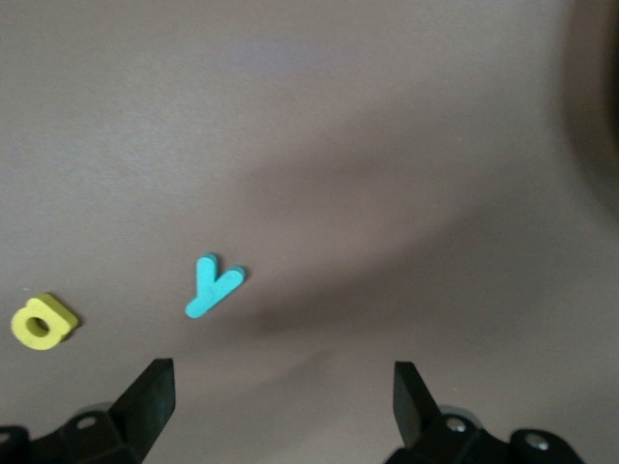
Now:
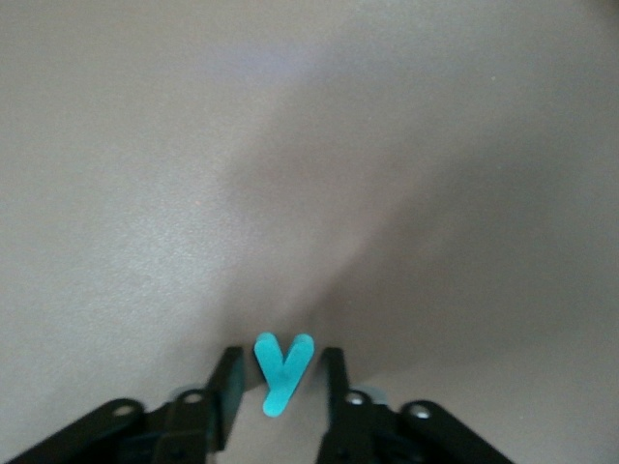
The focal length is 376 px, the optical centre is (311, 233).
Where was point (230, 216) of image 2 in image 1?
[220, 153]
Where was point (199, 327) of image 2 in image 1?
[161, 228]
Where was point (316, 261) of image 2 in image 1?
[272, 216]
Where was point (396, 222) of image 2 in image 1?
[343, 213]
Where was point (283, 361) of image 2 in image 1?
[215, 280]
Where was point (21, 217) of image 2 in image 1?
[46, 79]
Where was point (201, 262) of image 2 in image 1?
[183, 179]
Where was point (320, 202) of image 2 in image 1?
[293, 173]
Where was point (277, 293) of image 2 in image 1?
[232, 227]
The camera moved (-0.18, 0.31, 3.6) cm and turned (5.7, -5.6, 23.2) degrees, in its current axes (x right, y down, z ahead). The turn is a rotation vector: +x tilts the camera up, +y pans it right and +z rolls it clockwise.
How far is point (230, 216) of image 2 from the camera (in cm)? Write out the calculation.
In image 1: (220, 153)
Lens distortion: small
Without the rotation = (220, 153) rotated by (-5.7, 5.6, -23.2) degrees = (242, 225)
Shift in x = 242 - 230 = 12 px
Pixels from centre = 242 - 311 = -69 px
Depth = (focal length * move right - pixels from centre * move ahead) / shift = (376 * (-0.18) - (-69) * 3.6) / 12 = (-67.68 - (-248.4)) / 12 = 180.72 / 12 = 15.1 cm
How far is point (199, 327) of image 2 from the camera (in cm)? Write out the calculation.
In image 1: (161, 228)
Lens distortion: small
Without the rotation = (161, 228) rotated by (-5.7, 5.6, -23.2) degrees = (217, 315)
Shift in x = 217 - 199 = 18 px
Pixels from centre = 217 - 311 = -94 px
Depth = (focal length * move right - pixels from centre * move ahead) / shift = (376 * (-0.18) - (-94) * 3.6) / 18 = (-67.68 - (-338.4)) / 18 = 270.72 / 18 = 15.0 cm
